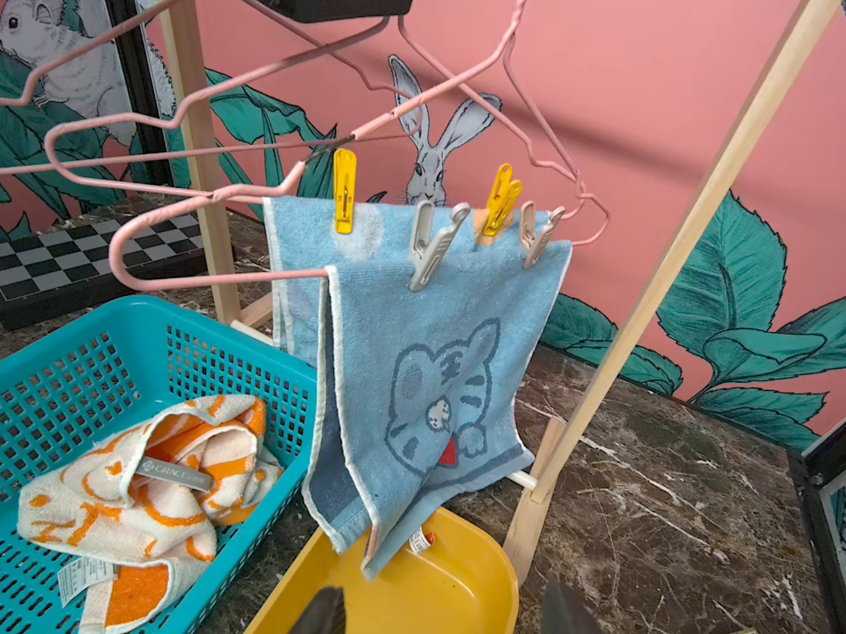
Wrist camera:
Q1. Nearest to the fingers out of the white tag @ <86, 571> and the clothespin @ <345, 158>?
A1. Closest is the clothespin.

Q2. Is the towel @ <112, 515> left or right of the gripper, and by how much?
A2. From here, 267 mm left.

Q3. how far forward must the claw go to be level with the towel @ <112, 515>
A3. The towel @ <112, 515>: 199 mm.

